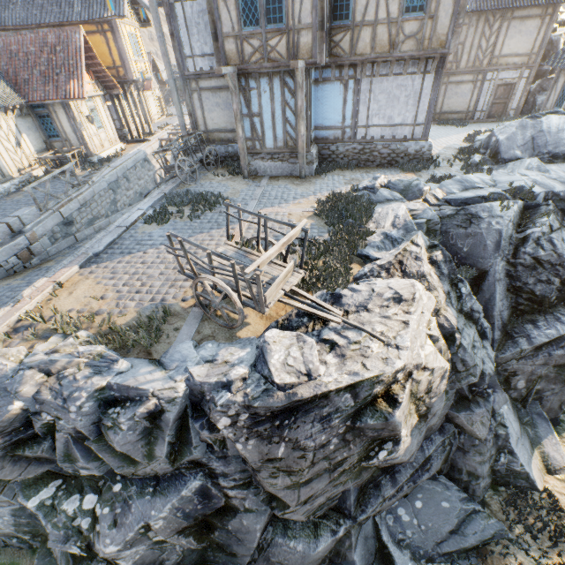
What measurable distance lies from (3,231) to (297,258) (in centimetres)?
966

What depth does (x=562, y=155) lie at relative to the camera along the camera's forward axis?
1155 centimetres

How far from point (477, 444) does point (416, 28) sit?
44.7 ft

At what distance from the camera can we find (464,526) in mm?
8016

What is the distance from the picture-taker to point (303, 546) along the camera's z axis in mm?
6051

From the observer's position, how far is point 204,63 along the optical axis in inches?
501

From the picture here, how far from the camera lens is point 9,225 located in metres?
9.34

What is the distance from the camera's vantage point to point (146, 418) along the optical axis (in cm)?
437

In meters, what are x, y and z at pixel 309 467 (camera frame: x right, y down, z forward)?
(0.44, 3.03, 4.62)

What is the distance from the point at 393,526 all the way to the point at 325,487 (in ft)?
14.1

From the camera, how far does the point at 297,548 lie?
19.8 feet

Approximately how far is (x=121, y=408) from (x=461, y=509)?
947cm

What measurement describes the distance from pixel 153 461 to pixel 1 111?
18.7m

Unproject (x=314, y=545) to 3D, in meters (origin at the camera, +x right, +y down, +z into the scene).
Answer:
(0.69, 5.65, 6.07)

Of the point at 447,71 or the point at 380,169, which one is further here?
the point at 447,71

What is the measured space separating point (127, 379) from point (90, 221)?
11770 mm

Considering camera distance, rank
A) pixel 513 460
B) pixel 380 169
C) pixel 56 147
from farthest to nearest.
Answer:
1. pixel 56 147
2. pixel 380 169
3. pixel 513 460

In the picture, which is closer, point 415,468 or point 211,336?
point 211,336

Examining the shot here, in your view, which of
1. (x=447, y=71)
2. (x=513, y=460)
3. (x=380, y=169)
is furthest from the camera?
(x=447, y=71)

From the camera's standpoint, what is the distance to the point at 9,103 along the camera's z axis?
13.8 m

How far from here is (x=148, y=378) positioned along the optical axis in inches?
180

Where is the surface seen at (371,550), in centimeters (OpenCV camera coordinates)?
(231, 697, 734)

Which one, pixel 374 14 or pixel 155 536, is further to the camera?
pixel 374 14
